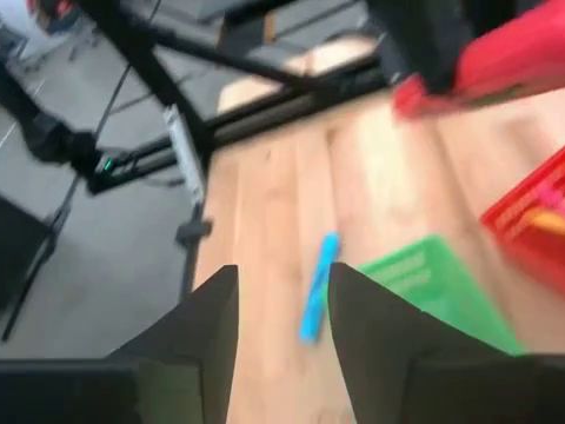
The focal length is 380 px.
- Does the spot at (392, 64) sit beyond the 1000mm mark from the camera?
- No.
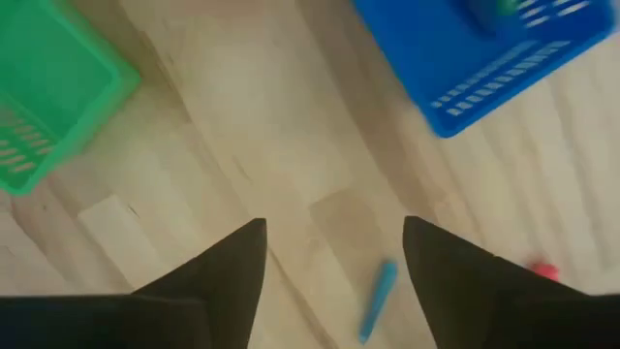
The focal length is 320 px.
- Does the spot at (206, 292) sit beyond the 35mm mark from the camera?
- Yes.
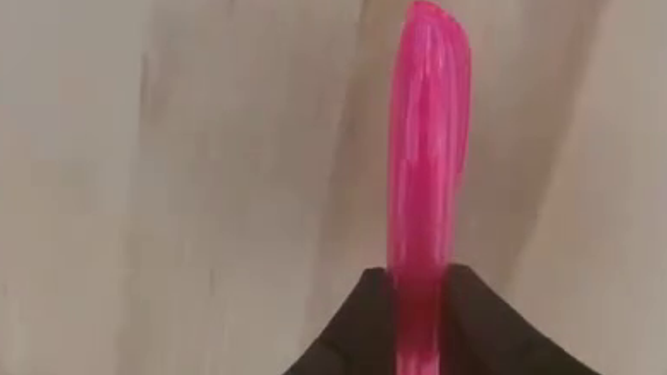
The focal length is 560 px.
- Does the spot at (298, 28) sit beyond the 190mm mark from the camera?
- No.
